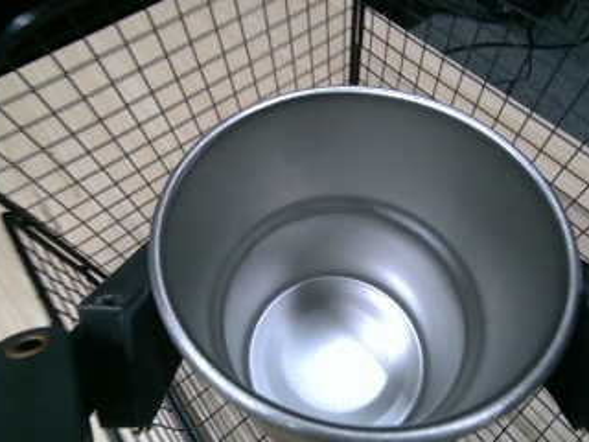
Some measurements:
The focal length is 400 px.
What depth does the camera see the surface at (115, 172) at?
Roughly 0.310 m

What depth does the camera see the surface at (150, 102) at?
Roughly 0.345 m

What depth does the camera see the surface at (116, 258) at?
Roughly 0.272 m

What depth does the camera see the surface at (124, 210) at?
Roughly 0.291 m

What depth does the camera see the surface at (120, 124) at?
Roughly 0.335 m

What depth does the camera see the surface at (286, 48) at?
Roughly 0.366 m

